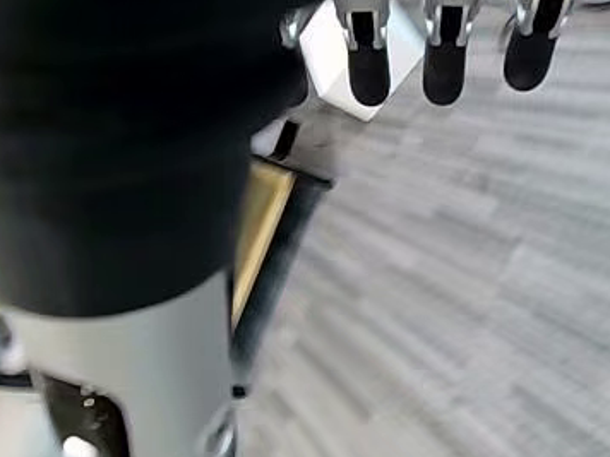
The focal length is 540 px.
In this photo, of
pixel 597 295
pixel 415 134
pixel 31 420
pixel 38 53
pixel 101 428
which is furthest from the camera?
pixel 31 420

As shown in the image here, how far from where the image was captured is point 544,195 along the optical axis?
77.8cm

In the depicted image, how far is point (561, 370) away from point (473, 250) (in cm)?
23.1

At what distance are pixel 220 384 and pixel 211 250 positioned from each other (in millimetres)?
24

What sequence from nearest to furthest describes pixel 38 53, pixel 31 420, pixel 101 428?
1. pixel 38 53
2. pixel 101 428
3. pixel 31 420

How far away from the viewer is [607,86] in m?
0.743

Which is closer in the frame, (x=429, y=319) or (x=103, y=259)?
(x=103, y=259)

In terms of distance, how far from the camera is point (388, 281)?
1000 mm

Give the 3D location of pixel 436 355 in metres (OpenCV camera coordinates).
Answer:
(0.213, 0.203, 0.865)

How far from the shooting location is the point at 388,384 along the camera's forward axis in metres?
0.936

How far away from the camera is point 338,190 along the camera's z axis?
1.217m

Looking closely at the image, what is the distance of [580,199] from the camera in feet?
2.397

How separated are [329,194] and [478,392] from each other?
592 mm

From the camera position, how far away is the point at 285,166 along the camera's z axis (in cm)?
124.4

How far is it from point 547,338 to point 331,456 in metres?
0.477

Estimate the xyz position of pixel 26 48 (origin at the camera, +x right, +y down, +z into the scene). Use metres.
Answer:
(-0.023, -0.015, 0.047)

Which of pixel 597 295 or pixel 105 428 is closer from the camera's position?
pixel 105 428

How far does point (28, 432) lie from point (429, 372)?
3.240 feet

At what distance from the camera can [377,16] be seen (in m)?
0.149

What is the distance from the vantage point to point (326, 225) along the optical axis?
121.4 centimetres

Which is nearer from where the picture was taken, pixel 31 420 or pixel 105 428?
pixel 105 428

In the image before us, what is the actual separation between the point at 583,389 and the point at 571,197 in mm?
260

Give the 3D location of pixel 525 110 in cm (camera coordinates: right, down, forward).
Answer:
(36.0, -19.3, 84.6)
